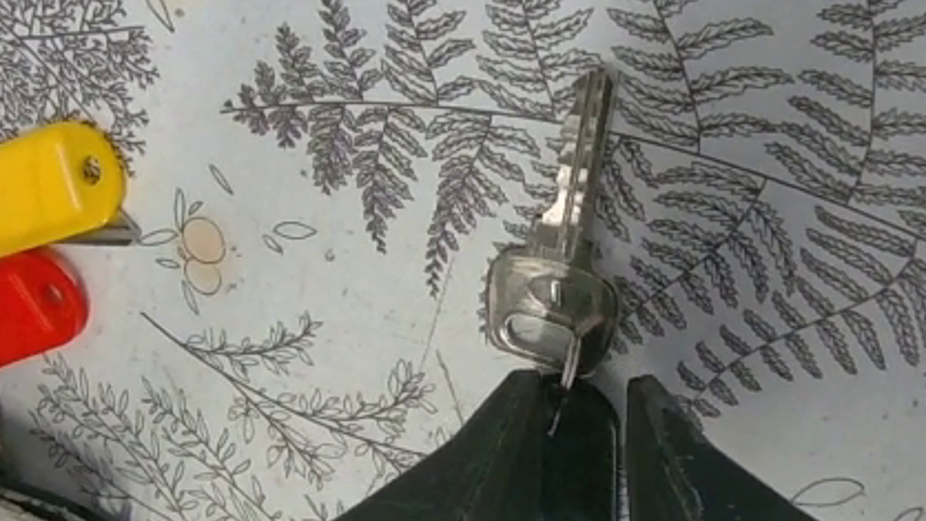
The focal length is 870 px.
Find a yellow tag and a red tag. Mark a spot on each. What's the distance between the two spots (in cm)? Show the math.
Yellow tag: at (29, 191), depth ≈ 17.5 cm
Red tag: at (14, 309), depth ≈ 18.6 cm
Gap across the image ≈ 2.6 cm
Depth gap = 18.6 - 17.5 = 1.1 cm
Straight-line distance = √(gap across the image² + depth gap²) = √(2.6² + 1.1²) = 2.8 cm
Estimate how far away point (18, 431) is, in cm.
20.4
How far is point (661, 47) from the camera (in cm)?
13.6
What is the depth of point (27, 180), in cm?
17.5
